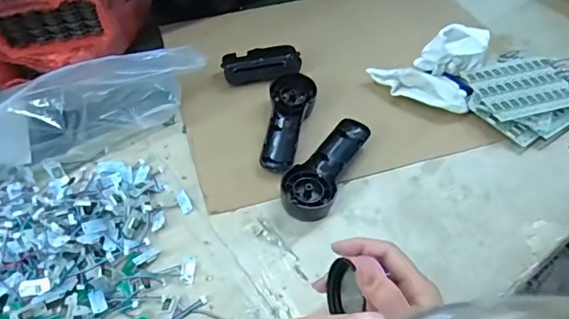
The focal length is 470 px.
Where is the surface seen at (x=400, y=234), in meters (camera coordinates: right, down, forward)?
(0.125, 0.081, 0.506)

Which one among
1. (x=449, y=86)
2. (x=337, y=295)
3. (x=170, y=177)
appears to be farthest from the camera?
(x=449, y=86)

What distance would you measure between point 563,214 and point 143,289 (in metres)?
0.462

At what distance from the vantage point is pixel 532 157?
1.925 ft

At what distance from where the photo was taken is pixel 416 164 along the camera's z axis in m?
0.586

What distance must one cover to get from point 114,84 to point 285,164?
217mm

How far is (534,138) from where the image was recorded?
1.937 ft

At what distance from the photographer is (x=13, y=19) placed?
59.5 centimetres

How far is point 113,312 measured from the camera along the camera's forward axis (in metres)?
0.444

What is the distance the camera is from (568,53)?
72.0 cm

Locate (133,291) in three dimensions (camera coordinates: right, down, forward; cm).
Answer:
(-14.5, 12.6, 45.0)

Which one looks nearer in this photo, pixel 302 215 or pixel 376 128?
pixel 302 215

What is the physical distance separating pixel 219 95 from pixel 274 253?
0.837ft

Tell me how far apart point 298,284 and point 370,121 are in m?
0.247

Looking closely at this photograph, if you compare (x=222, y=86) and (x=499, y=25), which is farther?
(x=499, y=25)

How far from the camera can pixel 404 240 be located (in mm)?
499

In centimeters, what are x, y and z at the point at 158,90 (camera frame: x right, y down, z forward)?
(-15.4, -8.5, 57.2)

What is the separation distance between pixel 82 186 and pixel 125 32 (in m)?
0.295

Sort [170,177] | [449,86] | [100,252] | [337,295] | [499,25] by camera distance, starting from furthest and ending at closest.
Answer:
[499,25] → [449,86] → [170,177] → [100,252] → [337,295]

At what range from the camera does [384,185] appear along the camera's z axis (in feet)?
1.832

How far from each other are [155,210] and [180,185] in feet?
0.141

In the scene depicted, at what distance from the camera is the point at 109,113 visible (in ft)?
1.835
